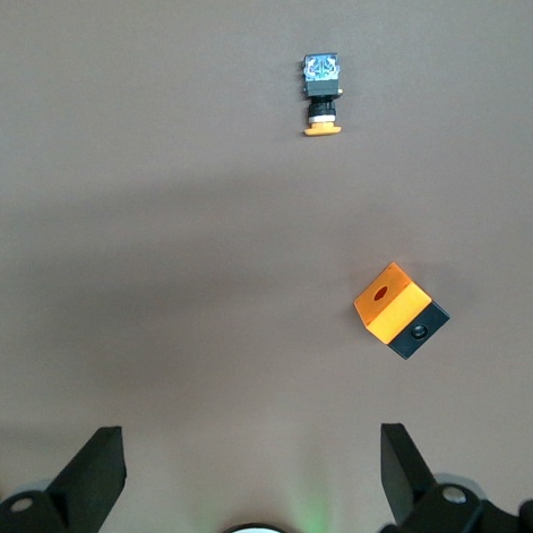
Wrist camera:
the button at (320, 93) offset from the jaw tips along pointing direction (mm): 305
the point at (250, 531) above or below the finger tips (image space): below
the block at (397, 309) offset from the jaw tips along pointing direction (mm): 312
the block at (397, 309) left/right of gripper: right
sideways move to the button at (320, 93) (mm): 54 to the right
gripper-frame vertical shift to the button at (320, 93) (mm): 209 up
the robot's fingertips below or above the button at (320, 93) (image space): below
